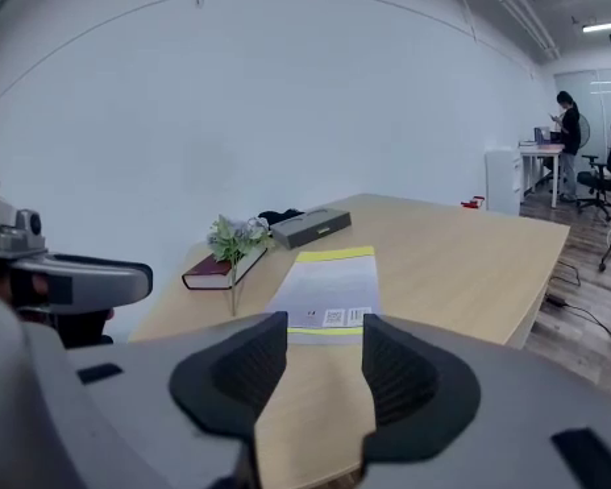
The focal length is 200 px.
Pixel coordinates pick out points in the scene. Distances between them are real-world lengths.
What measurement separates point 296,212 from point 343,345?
32.69 inches

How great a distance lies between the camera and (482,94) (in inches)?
48.97

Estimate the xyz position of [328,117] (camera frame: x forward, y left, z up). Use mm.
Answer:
(968, -117, 701)

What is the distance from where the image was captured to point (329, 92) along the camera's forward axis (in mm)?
923

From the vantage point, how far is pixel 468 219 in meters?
0.463

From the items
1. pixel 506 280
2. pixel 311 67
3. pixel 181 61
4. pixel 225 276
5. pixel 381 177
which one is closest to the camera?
pixel 506 280

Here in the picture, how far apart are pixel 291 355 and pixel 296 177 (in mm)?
920

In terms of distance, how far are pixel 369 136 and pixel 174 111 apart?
108.4 cm

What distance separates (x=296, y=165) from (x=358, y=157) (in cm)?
38.9

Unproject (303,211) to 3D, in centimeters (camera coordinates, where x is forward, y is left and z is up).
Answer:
(108.5, 1.2, 18.1)

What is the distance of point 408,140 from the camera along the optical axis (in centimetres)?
115.5

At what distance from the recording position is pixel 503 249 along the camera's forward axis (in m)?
0.295

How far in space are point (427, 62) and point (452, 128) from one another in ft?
1.950

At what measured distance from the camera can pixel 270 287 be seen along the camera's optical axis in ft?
1.438

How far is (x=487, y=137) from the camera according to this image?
141.7 cm

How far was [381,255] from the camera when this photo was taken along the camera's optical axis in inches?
17.33

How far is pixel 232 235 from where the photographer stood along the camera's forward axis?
51.6 cm

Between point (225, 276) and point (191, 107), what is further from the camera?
point (191, 107)

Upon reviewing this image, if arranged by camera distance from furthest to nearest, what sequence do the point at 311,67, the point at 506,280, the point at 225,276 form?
the point at 311,67 → the point at 225,276 → the point at 506,280

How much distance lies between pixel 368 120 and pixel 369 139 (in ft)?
0.384

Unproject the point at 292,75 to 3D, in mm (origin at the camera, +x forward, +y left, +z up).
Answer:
(842, 89, 886)

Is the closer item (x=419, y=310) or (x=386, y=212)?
(x=419, y=310)

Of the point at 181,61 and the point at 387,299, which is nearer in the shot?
the point at 387,299
